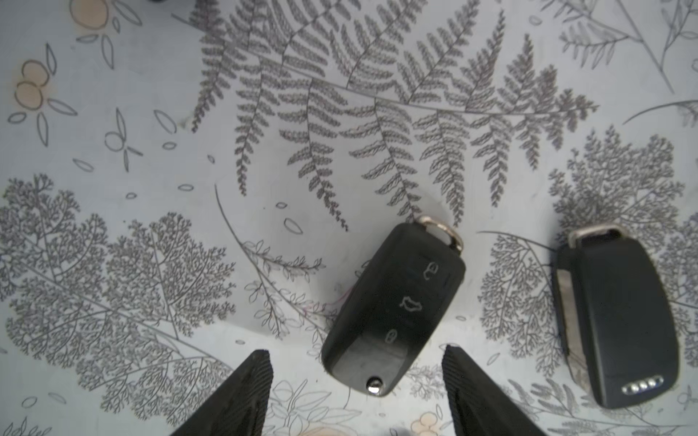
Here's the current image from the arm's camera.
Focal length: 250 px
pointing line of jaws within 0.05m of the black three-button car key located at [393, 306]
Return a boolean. True
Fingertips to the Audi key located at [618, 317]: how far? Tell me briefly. roughly 0.099m
